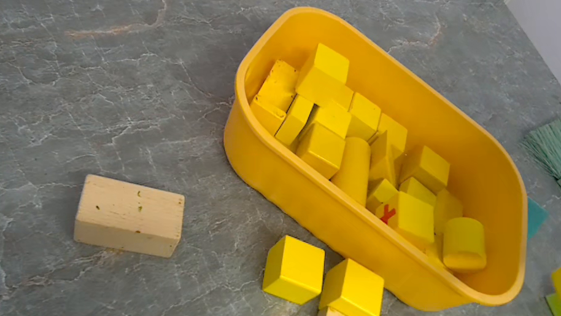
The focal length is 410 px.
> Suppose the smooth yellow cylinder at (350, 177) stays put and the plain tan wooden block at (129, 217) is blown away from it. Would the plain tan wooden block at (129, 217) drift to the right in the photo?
no
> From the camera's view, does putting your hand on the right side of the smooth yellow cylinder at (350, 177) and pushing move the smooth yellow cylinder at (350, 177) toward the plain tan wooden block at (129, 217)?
yes
